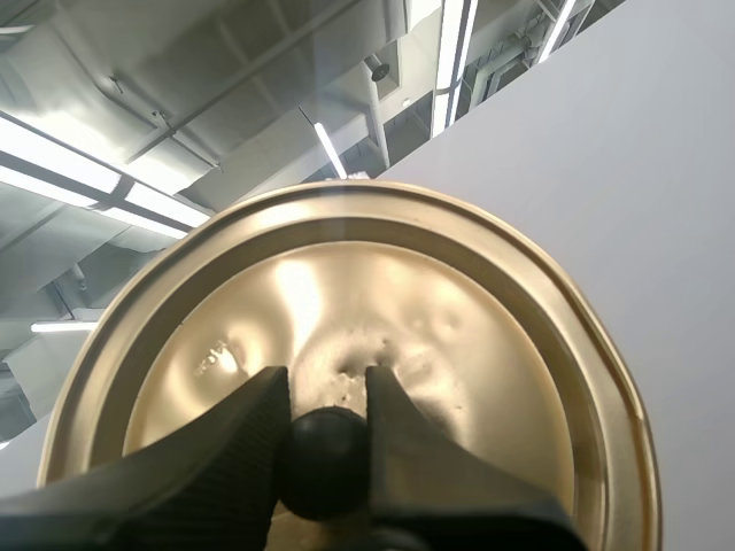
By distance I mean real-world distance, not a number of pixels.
As the crow flies, the spot at (337, 66) to the spot at (242, 161) is 0.72 m.
Ranking the spot at (632, 232) and the spot at (103, 90) by depth, the farther comes out as the spot at (103, 90).
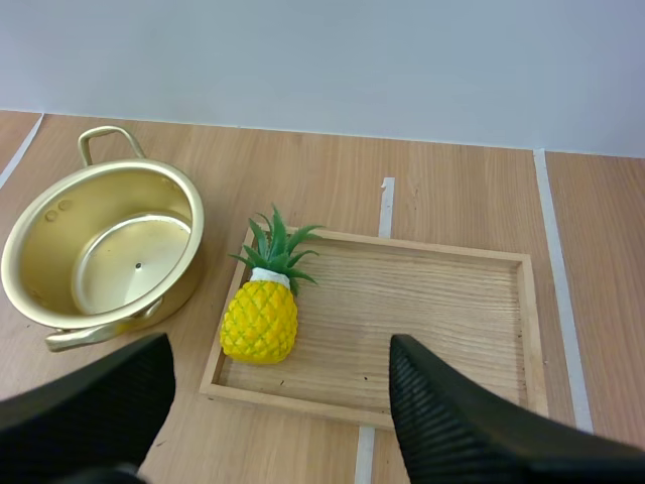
As the crow flies, the spot at (151, 113) to the pineapple at (259, 315) is 0.33 m.
Ranking the spot at (511, 79) and the spot at (603, 28) by depth, the farther comes out as the spot at (511, 79).
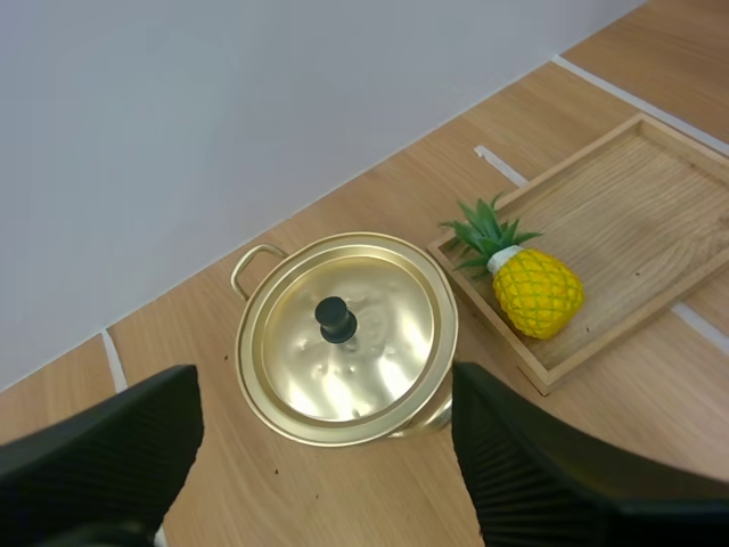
As the crow flies, the spot at (384, 348) to the lidded round gold metal pot at (424, 422) is 0.06 m.
Ranking the lidded round gold metal pot at (424, 422) and the spot at (542, 465) by depth, the farther comes out as the lidded round gold metal pot at (424, 422).
